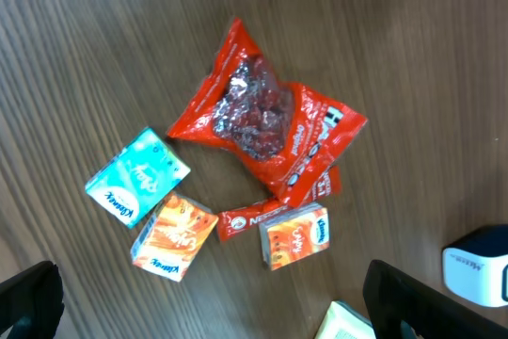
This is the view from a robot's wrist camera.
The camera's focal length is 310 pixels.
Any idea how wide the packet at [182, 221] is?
~54 millimetres.
